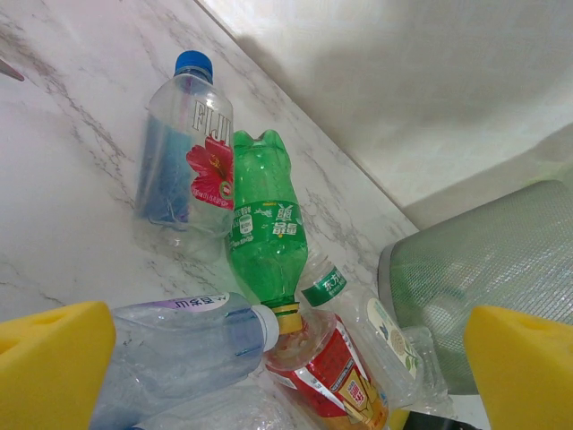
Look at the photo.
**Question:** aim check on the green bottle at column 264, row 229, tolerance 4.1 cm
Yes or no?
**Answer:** No.

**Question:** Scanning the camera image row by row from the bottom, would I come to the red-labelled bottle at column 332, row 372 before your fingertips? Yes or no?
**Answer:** Yes.

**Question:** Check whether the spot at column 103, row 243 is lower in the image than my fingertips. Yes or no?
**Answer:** No.

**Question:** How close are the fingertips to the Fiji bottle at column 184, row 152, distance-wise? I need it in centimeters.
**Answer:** 16

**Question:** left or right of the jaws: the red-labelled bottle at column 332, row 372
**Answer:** right

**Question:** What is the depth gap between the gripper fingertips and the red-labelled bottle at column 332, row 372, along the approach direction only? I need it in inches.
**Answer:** 3

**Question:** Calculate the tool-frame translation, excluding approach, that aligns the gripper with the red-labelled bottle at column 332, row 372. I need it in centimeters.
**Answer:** 3 to the right, 14 down

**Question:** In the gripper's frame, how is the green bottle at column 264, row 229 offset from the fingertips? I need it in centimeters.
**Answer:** 2 to the left, 6 down, 15 forward

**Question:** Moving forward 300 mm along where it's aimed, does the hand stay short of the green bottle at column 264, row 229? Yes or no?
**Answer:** No.

